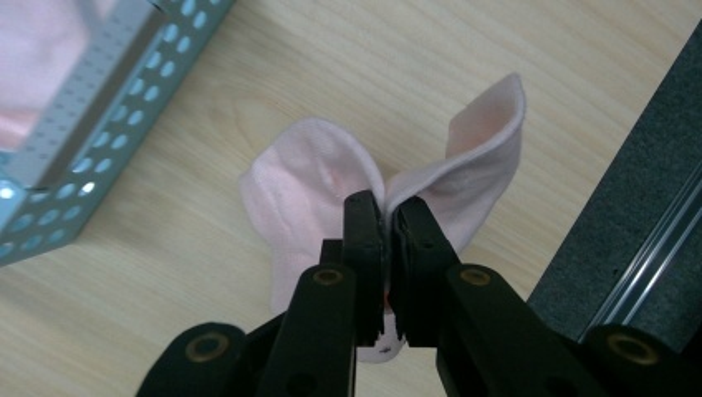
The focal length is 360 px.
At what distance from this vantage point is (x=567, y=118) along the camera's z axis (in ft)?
0.710

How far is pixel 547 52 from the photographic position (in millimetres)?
213

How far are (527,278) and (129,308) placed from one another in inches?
9.47

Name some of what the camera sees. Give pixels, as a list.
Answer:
- crumpled pale pink fabric sock [310,194]

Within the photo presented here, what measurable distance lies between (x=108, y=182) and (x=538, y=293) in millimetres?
971

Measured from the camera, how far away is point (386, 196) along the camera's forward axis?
0.114 m

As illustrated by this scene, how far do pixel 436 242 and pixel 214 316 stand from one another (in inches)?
7.05

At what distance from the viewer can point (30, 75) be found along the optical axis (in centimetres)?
17.8

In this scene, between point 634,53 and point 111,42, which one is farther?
point 634,53

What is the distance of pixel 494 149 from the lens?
0.103m

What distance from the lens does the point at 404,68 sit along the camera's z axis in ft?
0.690

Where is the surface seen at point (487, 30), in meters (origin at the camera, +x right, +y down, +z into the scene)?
(0.081, -0.099, 0.211)

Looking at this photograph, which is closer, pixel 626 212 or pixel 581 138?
pixel 581 138

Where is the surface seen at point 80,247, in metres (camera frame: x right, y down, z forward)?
(-0.158, 0.029, 0.208)

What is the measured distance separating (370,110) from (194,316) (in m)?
0.161

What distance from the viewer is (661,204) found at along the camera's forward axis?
0.892 meters

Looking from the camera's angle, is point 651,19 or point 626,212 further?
point 626,212

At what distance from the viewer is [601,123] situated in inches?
8.56
